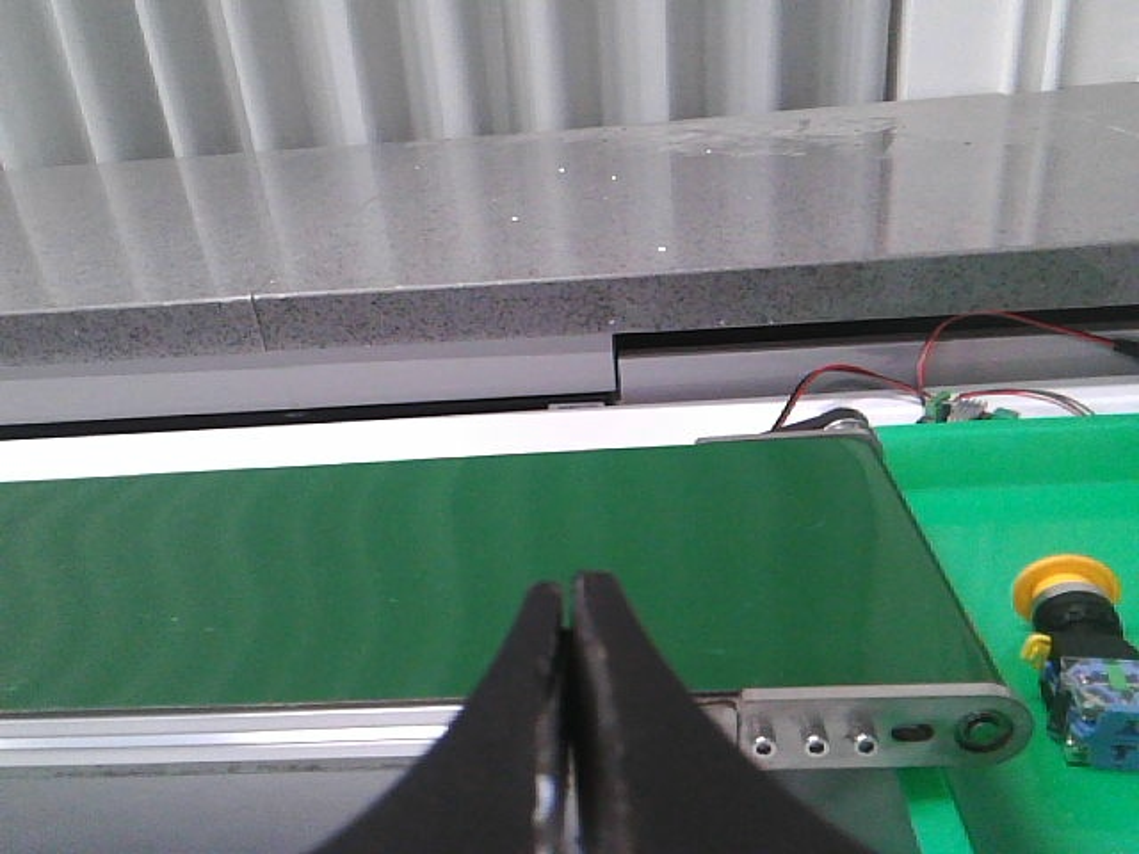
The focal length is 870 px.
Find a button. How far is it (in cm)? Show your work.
Position in the image: (1077, 657)
Edge pixels: (1054, 556), (1112, 768)
Apparent size = √((1112 - 1054)² + (768 - 556)²) = 220 px
Real size ≈ 8.2 cm
Depth = focal length · real size / apparent size = 870 · 8.2 / 220 = 32.4 cm
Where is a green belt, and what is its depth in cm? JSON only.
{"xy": [447, 570], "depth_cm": 32.9}
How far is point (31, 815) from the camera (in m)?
0.30
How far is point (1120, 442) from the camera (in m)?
0.45
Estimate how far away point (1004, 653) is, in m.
0.36
